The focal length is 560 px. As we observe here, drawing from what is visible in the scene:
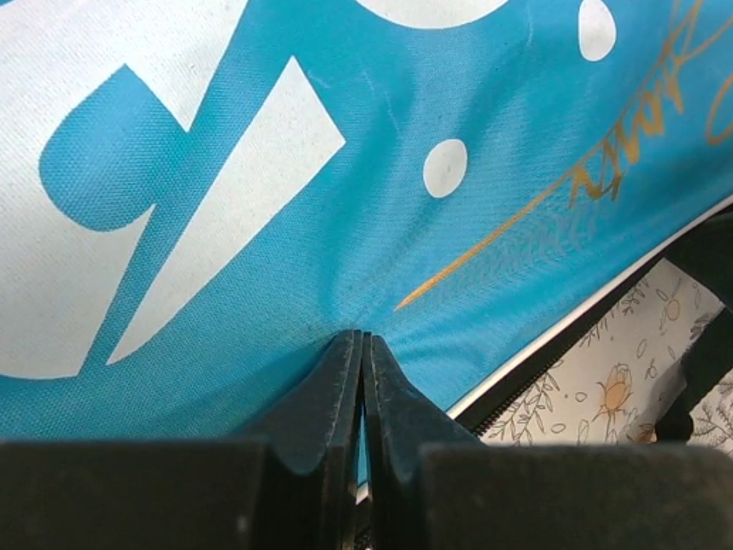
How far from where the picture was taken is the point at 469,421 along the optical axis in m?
0.167

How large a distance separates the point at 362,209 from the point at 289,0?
0.156 ft

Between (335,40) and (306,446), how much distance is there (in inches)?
3.35

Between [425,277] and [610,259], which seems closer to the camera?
[425,277]

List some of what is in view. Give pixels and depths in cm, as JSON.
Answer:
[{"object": "blue fabric", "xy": [364, 284], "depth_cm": 13.9}]

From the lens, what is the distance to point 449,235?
0.151m

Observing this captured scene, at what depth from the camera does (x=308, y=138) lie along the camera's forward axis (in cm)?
12.1

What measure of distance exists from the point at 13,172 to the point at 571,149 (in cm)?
14.1

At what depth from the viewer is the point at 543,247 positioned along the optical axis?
170mm

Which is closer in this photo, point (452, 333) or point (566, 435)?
point (452, 333)

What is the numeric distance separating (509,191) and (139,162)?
0.098 m

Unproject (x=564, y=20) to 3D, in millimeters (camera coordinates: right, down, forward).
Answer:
(54, -70, 152)

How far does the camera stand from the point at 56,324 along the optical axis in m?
0.105

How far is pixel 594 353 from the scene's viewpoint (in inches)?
8.27

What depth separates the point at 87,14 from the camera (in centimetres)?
9.9

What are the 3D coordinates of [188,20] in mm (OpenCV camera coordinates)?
(-34, -48, 104)

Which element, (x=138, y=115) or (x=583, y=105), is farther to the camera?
(x=583, y=105)

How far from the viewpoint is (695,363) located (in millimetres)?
245
